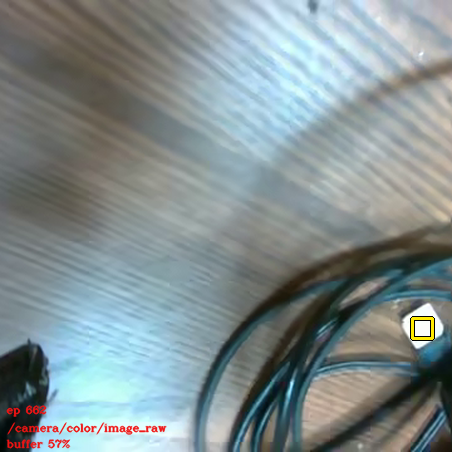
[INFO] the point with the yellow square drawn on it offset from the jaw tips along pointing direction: 6.0 cm
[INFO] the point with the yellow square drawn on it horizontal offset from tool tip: Right 7.1 cm
